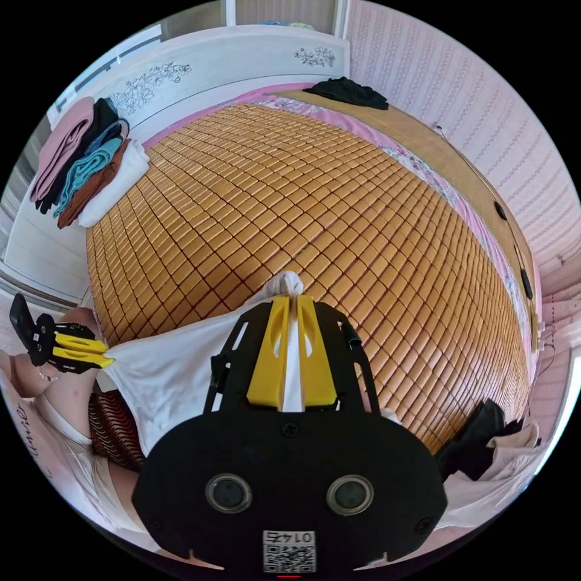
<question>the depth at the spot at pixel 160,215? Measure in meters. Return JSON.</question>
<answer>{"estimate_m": 0.24}</answer>
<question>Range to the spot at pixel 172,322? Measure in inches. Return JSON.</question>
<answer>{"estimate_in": 8}</answer>
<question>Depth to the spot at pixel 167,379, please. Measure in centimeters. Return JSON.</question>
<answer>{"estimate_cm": 17}</answer>
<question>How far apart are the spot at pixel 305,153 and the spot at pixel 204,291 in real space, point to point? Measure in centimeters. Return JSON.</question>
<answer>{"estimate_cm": 35}</answer>
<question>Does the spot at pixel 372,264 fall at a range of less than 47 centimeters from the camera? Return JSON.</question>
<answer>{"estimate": true}</answer>
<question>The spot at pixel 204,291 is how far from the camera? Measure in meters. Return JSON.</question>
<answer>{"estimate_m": 0.21}</answer>
